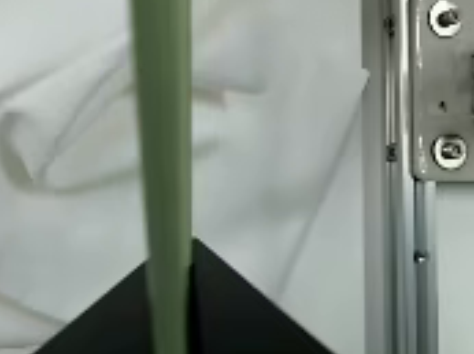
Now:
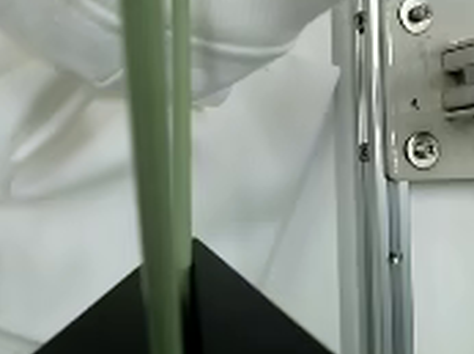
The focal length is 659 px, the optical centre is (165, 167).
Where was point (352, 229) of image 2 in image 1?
[378, 227]
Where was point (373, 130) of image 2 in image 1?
[401, 132]
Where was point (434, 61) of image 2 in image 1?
[463, 64]
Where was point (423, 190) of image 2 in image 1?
[451, 190]
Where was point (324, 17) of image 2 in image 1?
[354, 19]
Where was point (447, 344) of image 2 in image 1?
[473, 345]
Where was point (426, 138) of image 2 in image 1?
[453, 140]
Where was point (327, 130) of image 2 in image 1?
[355, 130]
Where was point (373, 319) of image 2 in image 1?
[398, 317]
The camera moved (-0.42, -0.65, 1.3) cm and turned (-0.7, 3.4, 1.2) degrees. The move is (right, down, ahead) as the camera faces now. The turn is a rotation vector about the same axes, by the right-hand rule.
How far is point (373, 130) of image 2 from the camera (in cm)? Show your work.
Match in image 1: (401, 132)
Lens distortion: small
With the camera's turn undone = (401, 132) rotated by (0.7, -3.4, -1.2) degrees = (357, 120)
Disparity in x = 357 - 373 = -16 px
Pixels from centre = 357 - 165 = 192 px
Depth = (focal length × move right - pixels from centre × move ahead) / disparity = (659 × (-0.42) - 192 × 1.3) / (-16) = (-276.78 - 249.6) / (-16) = -526.38 / (-16) = 32.9 cm
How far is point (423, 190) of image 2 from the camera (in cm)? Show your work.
Match in image 1: (451, 190)
Lens distortion: small
With the camera's turn undone = (451, 190) rotated by (0.7, -3.4, -1.2) degrees = (406, 176)
Disparity in x = 406 - 423 = -17 px
Pixels from centre = 406 - 165 = 241 px
Depth = (focal length × move right - pixels from centre × move ahead) / disparity = (659 × (-0.42) - 241 × 1.3) / (-17) = (-276.78 - 313.3) / (-17) = -590.08 / (-17) = 34.7 cm
